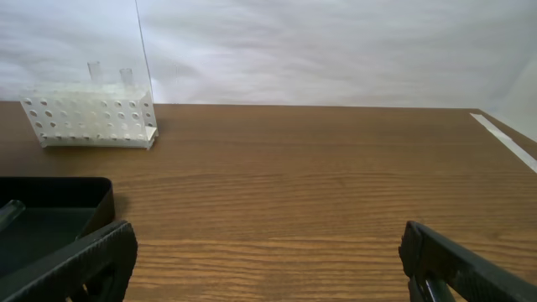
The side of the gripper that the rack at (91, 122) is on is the left.
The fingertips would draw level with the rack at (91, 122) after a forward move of 30.0cm.
